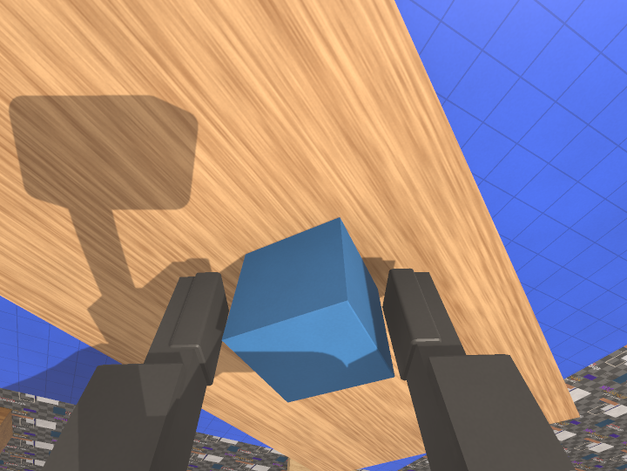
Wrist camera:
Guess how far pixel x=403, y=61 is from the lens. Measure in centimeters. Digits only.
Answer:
9.9
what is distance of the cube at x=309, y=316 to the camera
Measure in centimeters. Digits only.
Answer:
10.0
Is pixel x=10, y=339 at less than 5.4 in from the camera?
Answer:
Nope.
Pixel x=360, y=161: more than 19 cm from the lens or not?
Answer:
Nope.
